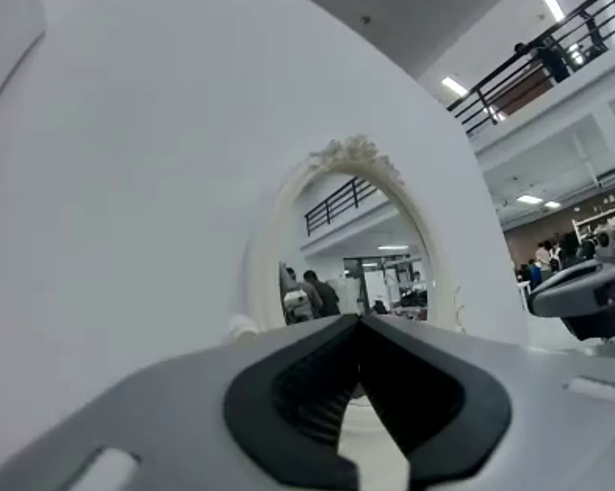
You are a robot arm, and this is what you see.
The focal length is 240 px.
Input: Does the camera see the point at (438, 85) from a shorter distance than the point at (304, 66)? Answer yes or no.
Output: no
Input: Less than 0.26 m from the camera: is that where the point at (268, 179) is? Answer yes or no.
Output: no
Input: camera to the point at (476, 326) distance pls
Roughly is fine.
Output: 0.68 m
Input: I want to know how far the point at (381, 80) is from the camera. Roughly is fine.
Output: 0.85 m
Input: Guess how far the point at (413, 8) is from the lens. Roughly is fine.
Output: 2.51 m
Input: Checking: how far is the point at (216, 216) from my camera right now? Roughly is fine.
Output: 0.47 m
Input: Quick check: how far is the point at (216, 216) from the point at (268, 179)? Roughly is fine.
Output: 0.14 m
